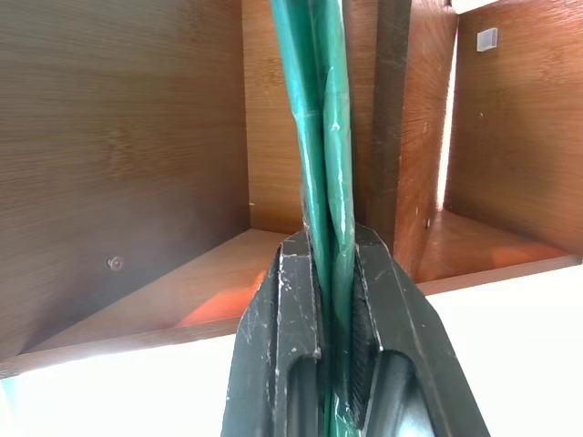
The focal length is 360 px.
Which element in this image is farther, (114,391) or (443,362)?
(114,391)

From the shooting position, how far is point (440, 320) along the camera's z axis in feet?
0.212

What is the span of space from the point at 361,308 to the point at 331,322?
10 millimetres

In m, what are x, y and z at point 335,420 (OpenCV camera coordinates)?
(0.009, 0.042, 0.074)

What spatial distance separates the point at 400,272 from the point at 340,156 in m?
0.025

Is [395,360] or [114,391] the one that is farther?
[114,391]

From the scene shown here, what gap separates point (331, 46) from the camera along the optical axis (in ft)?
0.220

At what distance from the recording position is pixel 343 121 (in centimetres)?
6.6

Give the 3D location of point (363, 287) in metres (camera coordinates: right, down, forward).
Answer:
(0.013, 0.013, 0.067)

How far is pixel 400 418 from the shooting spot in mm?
60

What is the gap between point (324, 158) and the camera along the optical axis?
0.070 m

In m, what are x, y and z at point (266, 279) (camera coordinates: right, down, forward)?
(-0.005, 0.012, 0.072)

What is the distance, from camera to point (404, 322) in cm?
6.2

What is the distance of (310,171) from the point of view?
7.1cm

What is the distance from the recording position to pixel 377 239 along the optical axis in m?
0.078

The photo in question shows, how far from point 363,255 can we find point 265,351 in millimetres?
27

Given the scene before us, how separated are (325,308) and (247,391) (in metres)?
0.024

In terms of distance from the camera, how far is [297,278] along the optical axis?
0.226ft
